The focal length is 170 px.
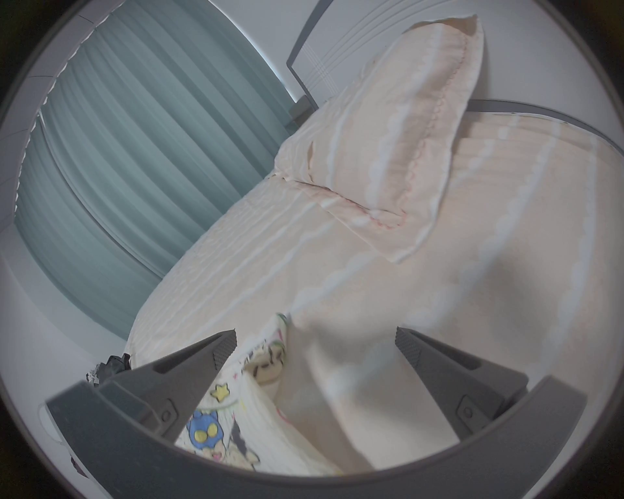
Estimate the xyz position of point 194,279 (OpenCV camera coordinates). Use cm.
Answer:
(-33.9, 8.5, 42.0)

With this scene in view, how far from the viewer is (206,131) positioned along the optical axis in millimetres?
857

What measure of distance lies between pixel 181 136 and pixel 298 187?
1.129 metres

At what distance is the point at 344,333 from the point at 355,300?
2.7 cm

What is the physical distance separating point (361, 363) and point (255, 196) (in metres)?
0.657

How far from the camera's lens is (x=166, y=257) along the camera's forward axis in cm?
113.1

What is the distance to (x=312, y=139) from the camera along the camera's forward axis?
266 mm

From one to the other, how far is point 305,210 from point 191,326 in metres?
0.299

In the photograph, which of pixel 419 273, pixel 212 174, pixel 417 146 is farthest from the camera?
pixel 212 174

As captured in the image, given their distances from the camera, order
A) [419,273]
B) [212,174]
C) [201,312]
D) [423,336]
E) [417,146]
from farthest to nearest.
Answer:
[212,174], [201,312], [417,146], [419,273], [423,336]

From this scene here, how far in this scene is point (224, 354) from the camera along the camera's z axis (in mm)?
75

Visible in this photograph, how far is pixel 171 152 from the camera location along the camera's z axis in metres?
0.824

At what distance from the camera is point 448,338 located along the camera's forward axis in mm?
76

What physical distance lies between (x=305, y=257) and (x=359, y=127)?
0.540ft

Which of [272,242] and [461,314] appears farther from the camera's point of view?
[272,242]

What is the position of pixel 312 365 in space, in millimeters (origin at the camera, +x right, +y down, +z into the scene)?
(0, 84, 108)

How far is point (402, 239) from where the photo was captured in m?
0.137

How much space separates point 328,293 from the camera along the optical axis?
0.145m

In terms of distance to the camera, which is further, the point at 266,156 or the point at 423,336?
the point at 266,156

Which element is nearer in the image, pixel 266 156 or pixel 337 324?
pixel 337 324

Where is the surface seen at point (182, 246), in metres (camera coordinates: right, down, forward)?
(-1.040, -0.031, 1.144)

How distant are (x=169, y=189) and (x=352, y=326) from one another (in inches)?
55.51

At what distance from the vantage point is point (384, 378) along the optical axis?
0.264 ft
